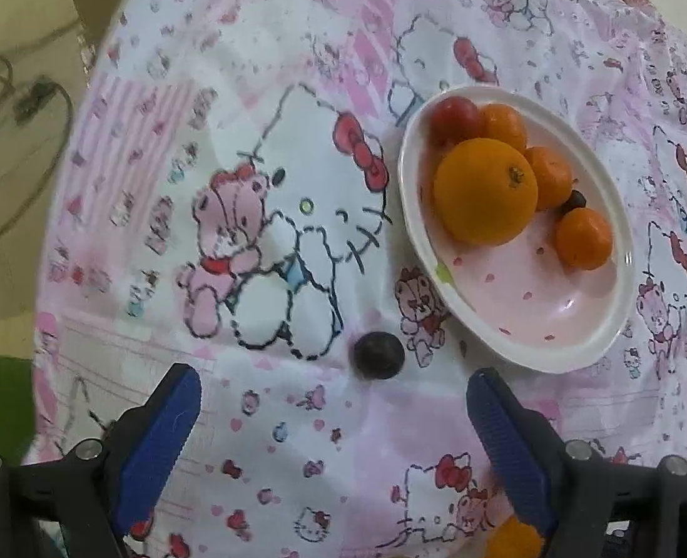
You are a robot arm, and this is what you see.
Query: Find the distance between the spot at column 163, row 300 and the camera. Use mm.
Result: ~164 millimetres
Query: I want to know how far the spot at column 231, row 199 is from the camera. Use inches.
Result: ~6.8 inches
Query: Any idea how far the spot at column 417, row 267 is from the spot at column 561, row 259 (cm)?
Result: ~12.2 centimetres
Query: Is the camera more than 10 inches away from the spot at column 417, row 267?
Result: no
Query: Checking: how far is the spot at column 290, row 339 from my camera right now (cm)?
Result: ~16.9 centimetres
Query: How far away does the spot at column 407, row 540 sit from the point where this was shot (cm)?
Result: ~16.4 centimetres
